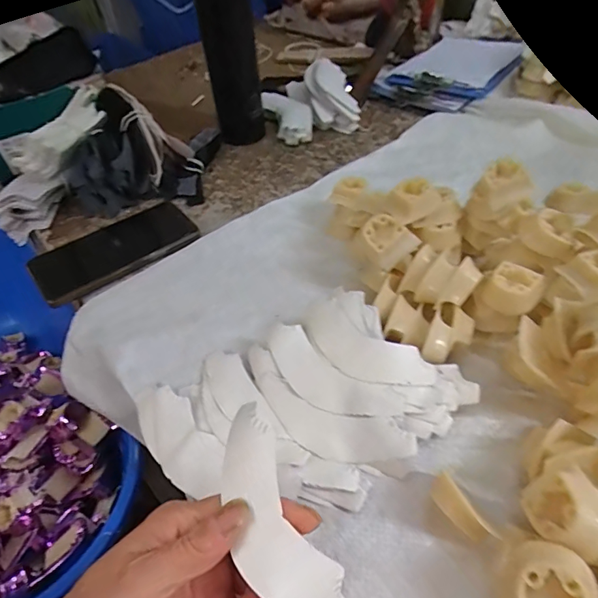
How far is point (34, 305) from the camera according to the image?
0.80m

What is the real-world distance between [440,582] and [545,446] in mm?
103

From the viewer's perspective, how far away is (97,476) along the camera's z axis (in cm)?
45.0

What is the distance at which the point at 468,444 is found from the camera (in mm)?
303

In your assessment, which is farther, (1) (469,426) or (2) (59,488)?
(2) (59,488)

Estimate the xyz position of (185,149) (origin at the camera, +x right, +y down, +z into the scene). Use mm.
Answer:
(-146, -192, 556)

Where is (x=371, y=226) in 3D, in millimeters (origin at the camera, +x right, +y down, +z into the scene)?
(61, -61, 366)

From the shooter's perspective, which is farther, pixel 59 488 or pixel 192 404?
pixel 59 488

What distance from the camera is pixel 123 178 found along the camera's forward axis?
0.50 metres

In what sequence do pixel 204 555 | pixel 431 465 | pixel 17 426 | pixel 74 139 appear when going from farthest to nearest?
1. pixel 74 139
2. pixel 17 426
3. pixel 431 465
4. pixel 204 555

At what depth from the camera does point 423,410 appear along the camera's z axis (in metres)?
0.30

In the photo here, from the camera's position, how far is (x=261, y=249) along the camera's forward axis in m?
0.44

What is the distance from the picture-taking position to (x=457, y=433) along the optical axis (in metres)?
0.31

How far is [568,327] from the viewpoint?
0.28 meters

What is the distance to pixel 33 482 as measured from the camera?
434 millimetres

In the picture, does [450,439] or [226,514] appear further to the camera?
[450,439]

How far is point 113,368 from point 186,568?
0.20 meters

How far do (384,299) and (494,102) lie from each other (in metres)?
0.43

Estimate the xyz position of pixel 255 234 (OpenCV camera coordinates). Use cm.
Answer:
(-4.6, -6.7, 45.3)

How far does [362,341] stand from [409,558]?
13.8 centimetres

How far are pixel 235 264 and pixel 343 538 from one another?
0.26 metres

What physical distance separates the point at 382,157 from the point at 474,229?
0.665 ft

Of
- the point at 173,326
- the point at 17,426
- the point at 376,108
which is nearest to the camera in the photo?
the point at 173,326
